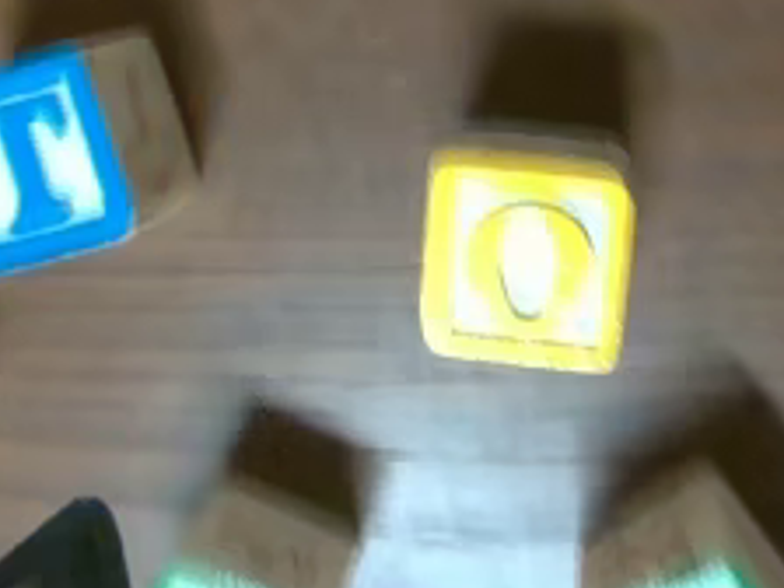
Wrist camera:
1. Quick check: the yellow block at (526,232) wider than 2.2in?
No
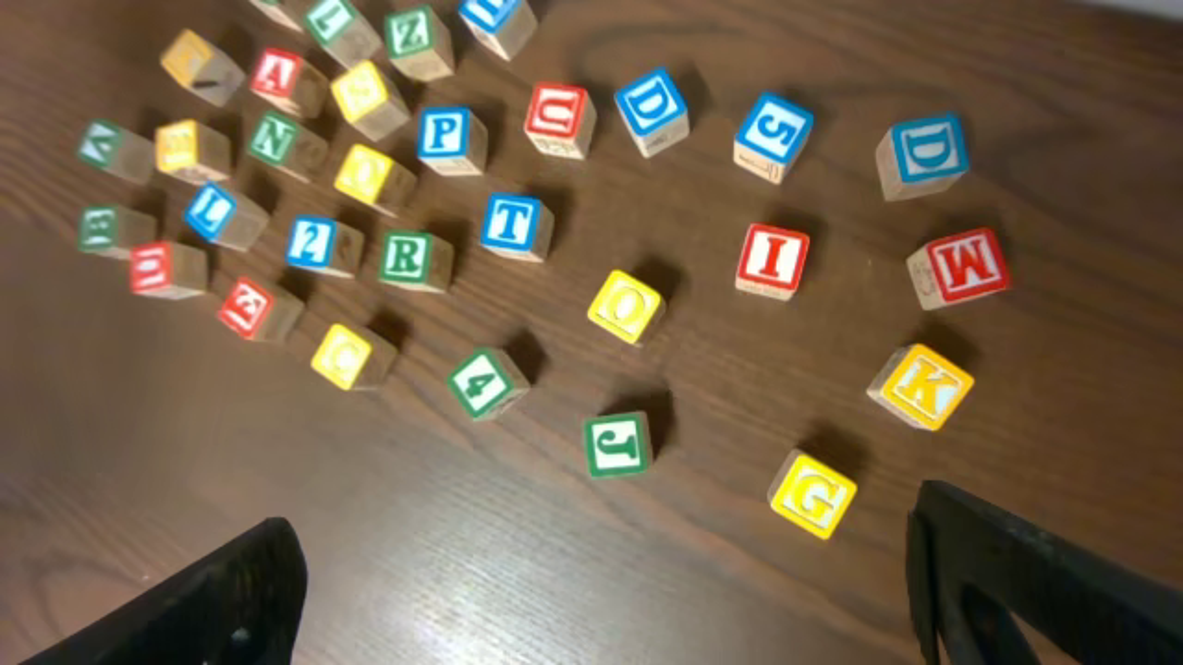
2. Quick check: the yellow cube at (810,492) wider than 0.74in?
Yes
